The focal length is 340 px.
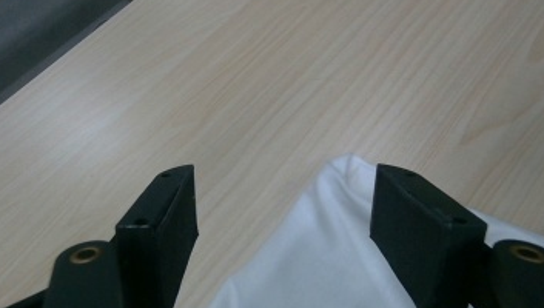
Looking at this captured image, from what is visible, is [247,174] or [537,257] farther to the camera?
[247,174]

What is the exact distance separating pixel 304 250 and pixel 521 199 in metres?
0.12

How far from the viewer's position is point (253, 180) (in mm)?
223

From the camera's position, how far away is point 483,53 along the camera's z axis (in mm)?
248

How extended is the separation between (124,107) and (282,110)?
13.5cm

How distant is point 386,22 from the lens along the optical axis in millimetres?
280

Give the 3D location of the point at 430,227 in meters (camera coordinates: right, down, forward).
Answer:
(0.035, 0.016, 0.074)

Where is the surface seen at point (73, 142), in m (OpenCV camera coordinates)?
(-0.163, -0.009, 0.266)

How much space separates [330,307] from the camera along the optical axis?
0.571 feet

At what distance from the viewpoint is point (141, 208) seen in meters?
0.08

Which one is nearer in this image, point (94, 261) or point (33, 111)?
point (94, 261)

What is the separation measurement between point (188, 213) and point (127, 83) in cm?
23.5

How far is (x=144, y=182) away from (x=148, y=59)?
0.13 m

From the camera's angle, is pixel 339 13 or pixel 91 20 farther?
pixel 91 20

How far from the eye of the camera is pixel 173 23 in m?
0.33

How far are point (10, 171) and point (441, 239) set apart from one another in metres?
0.31

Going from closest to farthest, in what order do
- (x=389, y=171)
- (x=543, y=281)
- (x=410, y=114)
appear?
(x=543, y=281), (x=389, y=171), (x=410, y=114)

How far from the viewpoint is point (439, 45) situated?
25.8cm

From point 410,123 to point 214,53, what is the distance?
171mm

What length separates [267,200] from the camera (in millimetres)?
213

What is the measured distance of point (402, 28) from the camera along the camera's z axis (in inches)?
10.77

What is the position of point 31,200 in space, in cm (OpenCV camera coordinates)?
(-18.2, 3.6, 24.3)

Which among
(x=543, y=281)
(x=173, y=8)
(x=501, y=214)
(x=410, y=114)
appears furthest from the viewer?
(x=173, y=8)
